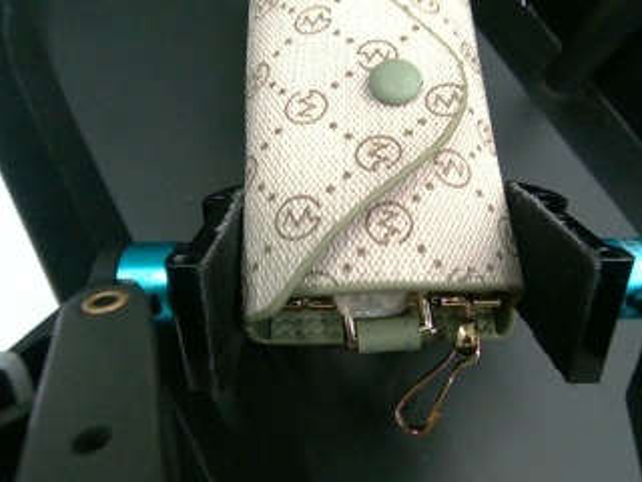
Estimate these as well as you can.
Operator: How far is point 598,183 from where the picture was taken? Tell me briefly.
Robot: Somewhere near 12.1 centimetres.
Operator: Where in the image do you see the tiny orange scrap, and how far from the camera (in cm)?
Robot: I'd need a view that shows the tiny orange scrap, and this one doesn't.
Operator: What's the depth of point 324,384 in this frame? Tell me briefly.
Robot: About 10.5 centimetres from the camera.
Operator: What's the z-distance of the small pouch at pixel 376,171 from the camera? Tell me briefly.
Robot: Somewhere near 8.0 centimetres.
